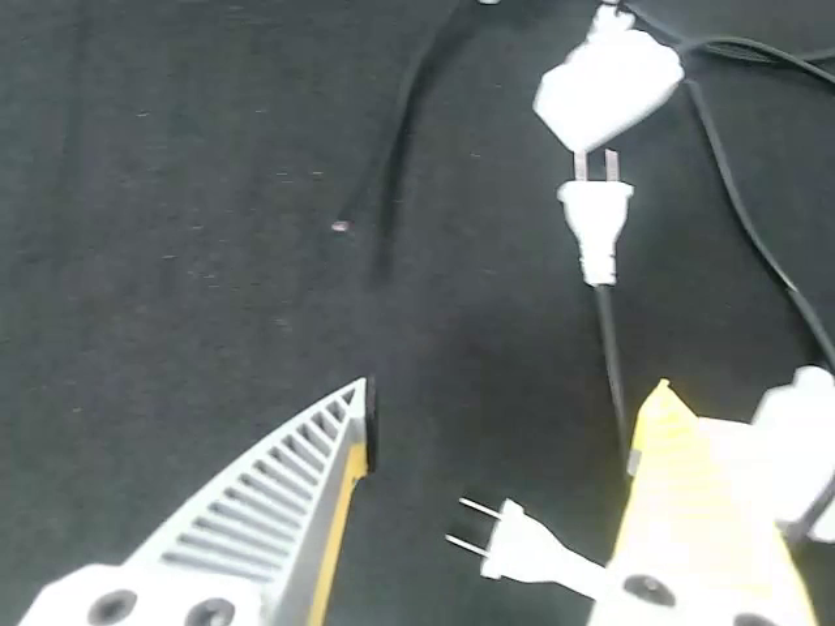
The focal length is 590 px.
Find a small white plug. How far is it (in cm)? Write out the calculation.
Pixel: (595, 202)
Edge pixels: (570, 226), (627, 208)
Span in the image = √((627 − 570)² + (226 − 208)²) = 60 px
Real span ≈ 2.3 cm
Distance = focal length × real span / span in the image = 590 × 2.3 / 60 = 22.6 cm
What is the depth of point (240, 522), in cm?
8.8
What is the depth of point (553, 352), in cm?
22.1
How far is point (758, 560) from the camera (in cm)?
7.8
